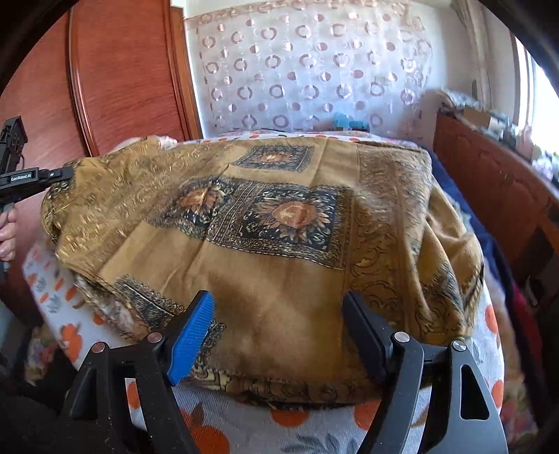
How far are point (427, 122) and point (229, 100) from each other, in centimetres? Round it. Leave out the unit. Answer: 203
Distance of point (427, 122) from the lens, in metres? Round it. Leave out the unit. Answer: 1.54
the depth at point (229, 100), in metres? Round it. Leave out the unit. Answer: 1.89
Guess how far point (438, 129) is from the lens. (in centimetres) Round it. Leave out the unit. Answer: 145
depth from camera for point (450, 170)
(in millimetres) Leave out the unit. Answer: 1343
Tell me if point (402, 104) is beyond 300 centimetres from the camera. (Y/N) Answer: N
